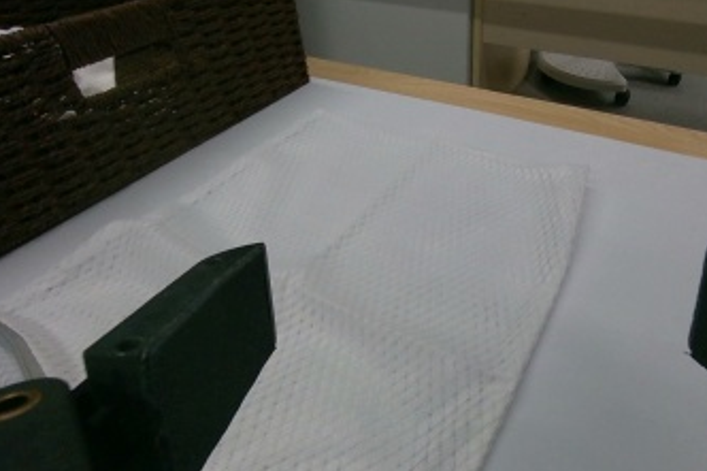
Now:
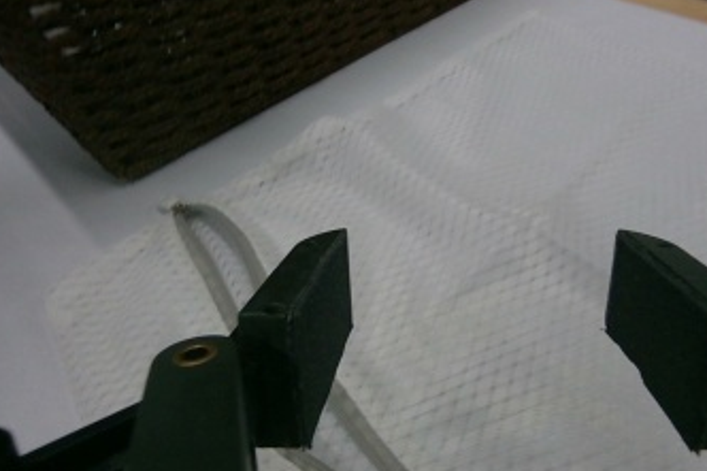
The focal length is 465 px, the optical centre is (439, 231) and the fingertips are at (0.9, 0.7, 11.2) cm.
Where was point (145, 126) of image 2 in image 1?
out of view
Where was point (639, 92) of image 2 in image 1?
[397, 166]
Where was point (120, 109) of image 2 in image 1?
out of view
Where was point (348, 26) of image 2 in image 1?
[143, 140]
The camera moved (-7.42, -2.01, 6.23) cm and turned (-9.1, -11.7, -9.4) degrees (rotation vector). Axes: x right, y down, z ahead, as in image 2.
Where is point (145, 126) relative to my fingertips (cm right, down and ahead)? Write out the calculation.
Match in image 1: out of view, so can't triangulate
Depth by eye: about 25.3 cm
Right of the camera: about -16.2 cm
Down from the camera: about -5.8 cm
From the fingertips = (right, down, depth) - fingertips = (-16.2, -5.8, 25.3) - (0.9, 0.7, 11.2) = (-17.1, -6.5, 14.1) cm
Would closing now pinch that exact spot? no
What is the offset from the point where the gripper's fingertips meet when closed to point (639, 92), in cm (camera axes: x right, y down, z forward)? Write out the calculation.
Match in image 1: (397, 166)
Lens distortion: small
With the camera's turn undone = (397, 166) rotated by (9.1, 11.7, 9.4) degrees = (510, 90)
Disparity in x = 510 - 639 = -129 px
Pixels from centre = 510 - 439 = 71 px
Depth = (focal length * move right - pixels from centre * move ahead) / disparity = (465 * (-7.42) - 71 * 6.23) / (-129) = (-3450.3 - 442.33) / (-129) = -3892.63 / (-129) = 30.2 cm
Right of the camera = (x - centre x) * depth / focal length = (639 - 439) * 30.2 / 465 = 13.0 cm
Down from the camera = (y - centre y) * depth / focal length = (92 - 231) * 30.2 / 465 = -9.0 cm
From the fingertips = (right, down, depth) - fingertips = (13.0, -9.0, 30.2) - (0.9, 0.7, 11.2) = (12.1, -9.7, 19.0) cm
Would closing now pinch that exact spot? no
